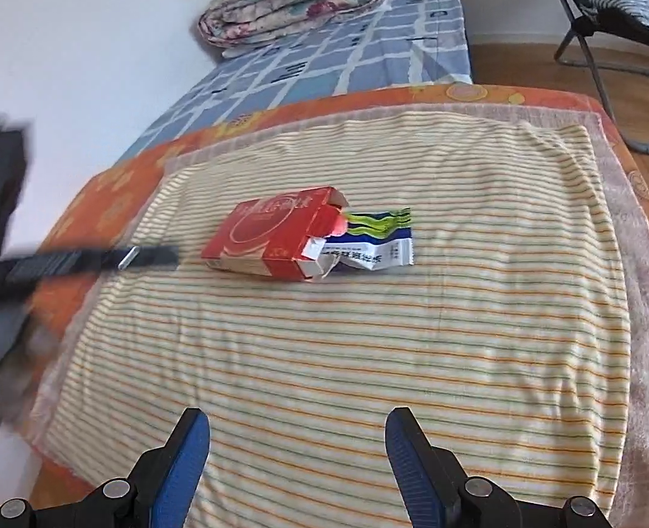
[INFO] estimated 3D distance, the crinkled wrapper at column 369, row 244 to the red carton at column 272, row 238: 7.8 centimetres
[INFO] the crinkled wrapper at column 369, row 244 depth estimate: 29.9 centimetres
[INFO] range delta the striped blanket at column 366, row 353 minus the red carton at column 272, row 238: -4.9 centimetres
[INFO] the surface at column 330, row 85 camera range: 69.3 centimetres
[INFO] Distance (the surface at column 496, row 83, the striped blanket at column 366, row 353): 128.1 centimetres
